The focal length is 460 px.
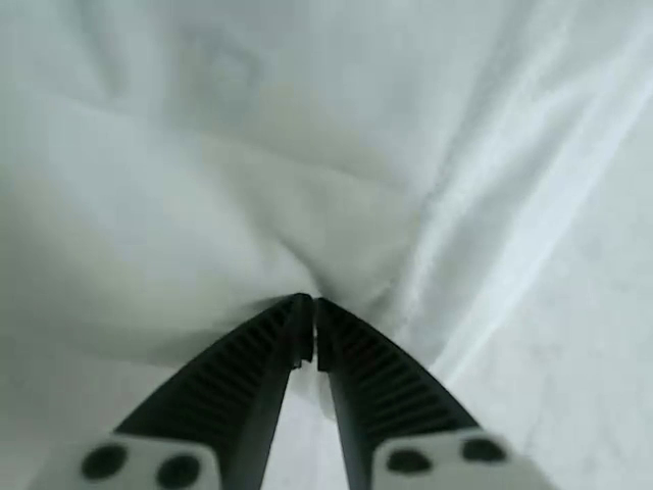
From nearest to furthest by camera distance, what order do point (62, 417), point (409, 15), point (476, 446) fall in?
point (476, 446)
point (409, 15)
point (62, 417)

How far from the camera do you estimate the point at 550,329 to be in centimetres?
13.1

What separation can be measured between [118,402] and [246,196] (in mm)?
71

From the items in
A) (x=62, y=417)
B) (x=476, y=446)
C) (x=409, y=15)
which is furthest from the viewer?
(x=62, y=417)

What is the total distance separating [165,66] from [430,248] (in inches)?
3.22

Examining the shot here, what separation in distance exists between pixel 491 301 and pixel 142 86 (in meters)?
0.11

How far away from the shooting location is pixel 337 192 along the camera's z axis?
0.12 meters

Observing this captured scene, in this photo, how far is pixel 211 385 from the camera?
0.314 ft

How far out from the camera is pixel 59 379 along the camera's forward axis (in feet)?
0.43

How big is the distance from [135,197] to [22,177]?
0.03 m

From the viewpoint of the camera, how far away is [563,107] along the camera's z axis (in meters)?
0.12

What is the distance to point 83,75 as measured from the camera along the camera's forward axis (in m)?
0.11

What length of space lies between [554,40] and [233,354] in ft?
0.35

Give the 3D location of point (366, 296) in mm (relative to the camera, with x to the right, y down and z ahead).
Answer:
(9, 14, 129)

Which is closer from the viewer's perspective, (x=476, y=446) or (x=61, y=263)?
(x=476, y=446)

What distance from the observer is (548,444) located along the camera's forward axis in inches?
5.47

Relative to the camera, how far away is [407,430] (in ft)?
0.28

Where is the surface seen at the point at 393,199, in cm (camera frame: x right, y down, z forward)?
(1.5, -1.2, 12.2)

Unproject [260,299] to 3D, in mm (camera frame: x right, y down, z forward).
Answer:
(-21, 15, 129)

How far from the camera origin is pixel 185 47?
0.369ft

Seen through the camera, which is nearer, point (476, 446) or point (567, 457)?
point (476, 446)

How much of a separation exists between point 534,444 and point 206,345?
0.333 ft
